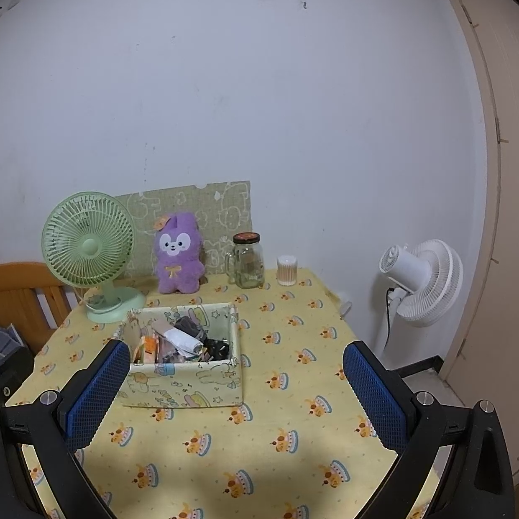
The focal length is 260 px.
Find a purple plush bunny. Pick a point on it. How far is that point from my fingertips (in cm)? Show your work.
Where the fingertips would meet: at (238, 340), depth: about 12.9 cm
Purple plush bunny: at (180, 268), depth: about 68.3 cm
Forward = object depth - fingertip depth = 68.3 - 12.9 = 55.4 cm
Right of the fingertips: about -14.9 cm
Down from the fingertips: about -3.8 cm
Distance = sqrt(forward^2 + right^2 + down^2) = sqrt(55.4^2 + (-14.9)^2 + (-3.8)^2) = 57.5 cm
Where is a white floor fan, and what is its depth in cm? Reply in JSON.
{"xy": [427, 274], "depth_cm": 62.4}
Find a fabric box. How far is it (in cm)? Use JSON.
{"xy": [190, 383], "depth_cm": 32.1}
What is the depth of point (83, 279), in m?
0.501
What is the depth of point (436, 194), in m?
0.733
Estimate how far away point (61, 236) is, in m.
0.443
